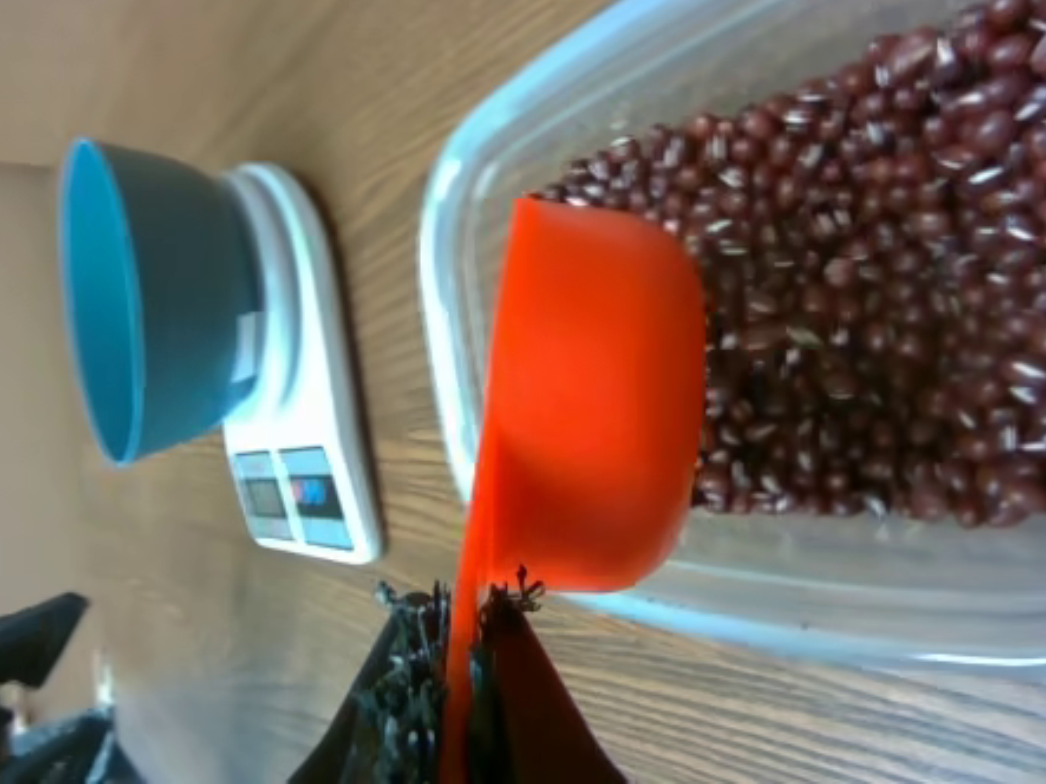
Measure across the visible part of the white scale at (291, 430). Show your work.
Actual span ≈ 21.2 cm
Edges: (246, 166), (314, 555)
Span in pixels = √((314 - 246)² + (555 - 166)²) = 395 px
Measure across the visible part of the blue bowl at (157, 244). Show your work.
Actual span ≈ 13.7 cm
Edges: (145, 153), (180, 439)
Span in pixels = √((180 - 145)² + (439 - 153)²) = 288 px
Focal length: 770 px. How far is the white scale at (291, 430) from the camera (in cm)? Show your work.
Depth = focal length × actual span / span in pixels = 770 × 21.2 / 395 = 41.3 cm
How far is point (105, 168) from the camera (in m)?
0.339
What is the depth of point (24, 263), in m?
1.036
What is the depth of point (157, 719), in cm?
83.7
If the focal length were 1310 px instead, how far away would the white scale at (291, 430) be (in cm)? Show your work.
Depth = focal length × actual span / span in pixels = 1310 × 21.2 / 395 = 70.3 cm
